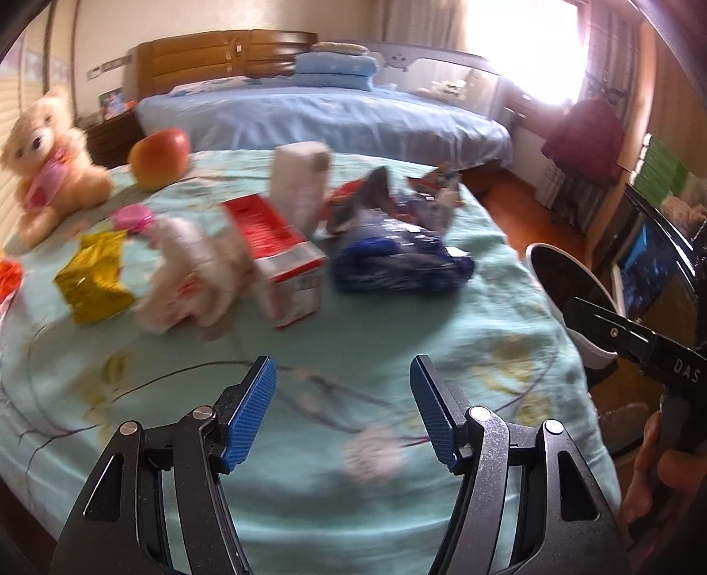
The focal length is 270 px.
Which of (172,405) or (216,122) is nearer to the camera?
(172,405)

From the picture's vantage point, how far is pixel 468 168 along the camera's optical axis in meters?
1.07

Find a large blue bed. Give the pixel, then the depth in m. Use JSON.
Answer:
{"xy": [332, 115], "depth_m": 0.523}

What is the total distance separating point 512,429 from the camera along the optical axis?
0.220ft

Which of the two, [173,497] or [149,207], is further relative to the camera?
[149,207]

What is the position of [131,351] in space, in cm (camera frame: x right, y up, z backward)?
(-13.5, -3.9, -13.5)

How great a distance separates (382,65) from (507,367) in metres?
2.49

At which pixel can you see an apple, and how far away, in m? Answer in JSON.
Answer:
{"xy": [159, 157], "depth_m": 0.254}

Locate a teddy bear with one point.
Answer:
[49,146]

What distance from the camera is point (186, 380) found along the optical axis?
5.15 inches

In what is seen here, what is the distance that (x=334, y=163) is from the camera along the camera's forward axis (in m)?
0.35

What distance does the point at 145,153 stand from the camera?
0.24 m

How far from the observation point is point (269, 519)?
0.283 feet

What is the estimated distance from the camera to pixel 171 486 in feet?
0.29

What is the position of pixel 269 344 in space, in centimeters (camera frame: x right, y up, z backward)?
(-4.1, -3.1, -15.4)

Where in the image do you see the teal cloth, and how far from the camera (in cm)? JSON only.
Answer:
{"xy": [398, 354], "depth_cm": 15.6}

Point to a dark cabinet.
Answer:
(654, 266)

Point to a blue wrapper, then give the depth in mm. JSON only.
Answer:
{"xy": [398, 261], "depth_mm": 162}

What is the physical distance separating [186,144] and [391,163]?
11.69 inches

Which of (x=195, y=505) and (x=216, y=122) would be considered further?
(x=216, y=122)

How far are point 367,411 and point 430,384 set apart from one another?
52 mm

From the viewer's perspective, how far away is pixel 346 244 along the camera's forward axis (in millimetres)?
168

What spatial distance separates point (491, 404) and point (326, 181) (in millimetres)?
195
